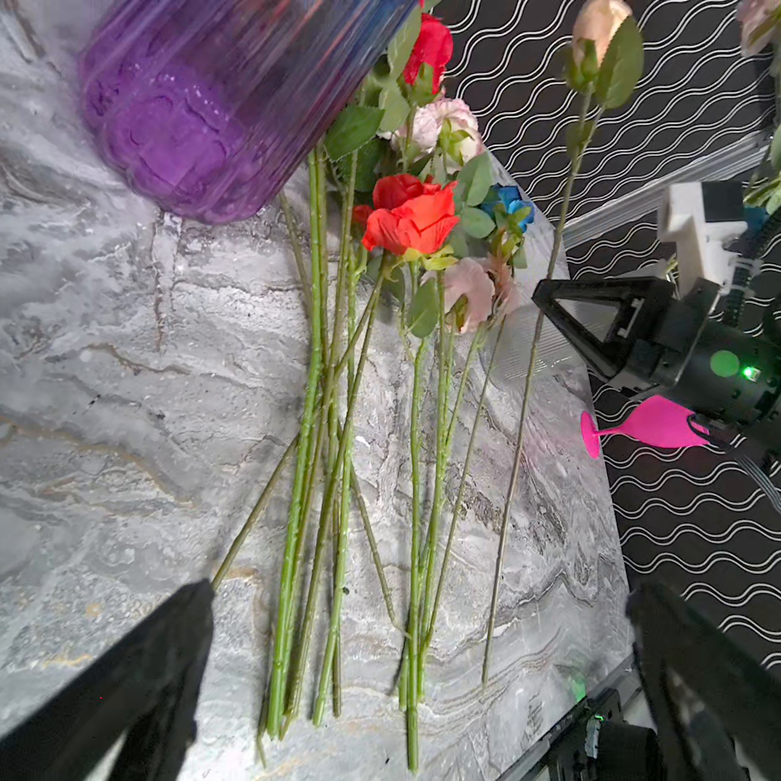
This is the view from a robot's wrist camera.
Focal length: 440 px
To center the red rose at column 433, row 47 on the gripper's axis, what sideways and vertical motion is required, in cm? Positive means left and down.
[-1.1, -14.4]
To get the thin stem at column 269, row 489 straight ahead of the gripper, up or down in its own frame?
down
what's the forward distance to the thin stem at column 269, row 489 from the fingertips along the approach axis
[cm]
12.6
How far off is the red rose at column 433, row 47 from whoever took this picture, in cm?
35.1
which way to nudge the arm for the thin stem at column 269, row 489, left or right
left
